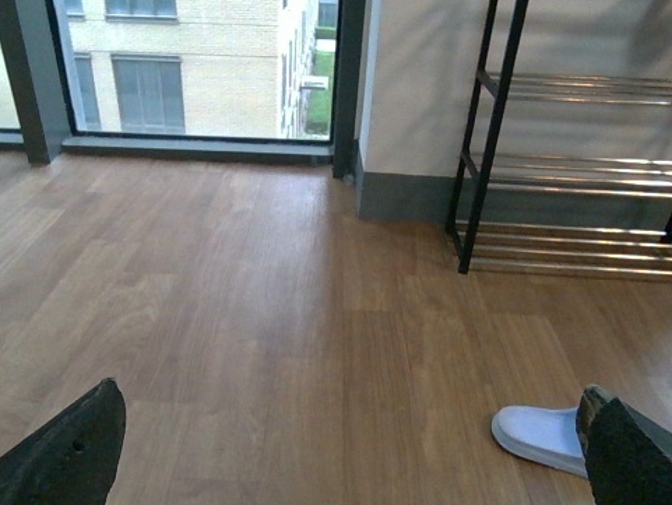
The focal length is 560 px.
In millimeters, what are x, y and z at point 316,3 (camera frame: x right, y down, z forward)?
(-52, -639, 1465)

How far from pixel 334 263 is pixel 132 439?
0.533 m

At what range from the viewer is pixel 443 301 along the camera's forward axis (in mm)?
1007

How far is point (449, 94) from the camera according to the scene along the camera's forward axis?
3.790ft

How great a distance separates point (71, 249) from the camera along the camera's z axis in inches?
43.92

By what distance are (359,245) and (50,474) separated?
3.644 feet

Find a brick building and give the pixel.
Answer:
(217,95)

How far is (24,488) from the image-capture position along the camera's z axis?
0.218ft

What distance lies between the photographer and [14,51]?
140.8cm

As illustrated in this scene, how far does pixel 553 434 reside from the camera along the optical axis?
71.8 cm

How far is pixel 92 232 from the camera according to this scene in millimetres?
1184

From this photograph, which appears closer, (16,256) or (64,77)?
(16,256)

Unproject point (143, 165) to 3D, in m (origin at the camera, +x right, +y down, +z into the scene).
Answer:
(-0.536, -0.240, 1.526)

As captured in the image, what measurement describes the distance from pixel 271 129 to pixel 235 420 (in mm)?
1073

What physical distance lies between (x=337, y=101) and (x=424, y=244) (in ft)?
1.530

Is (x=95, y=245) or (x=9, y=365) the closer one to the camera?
(x=9, y=365)

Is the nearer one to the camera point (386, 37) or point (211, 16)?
point (386, 37)

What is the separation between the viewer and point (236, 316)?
944mm
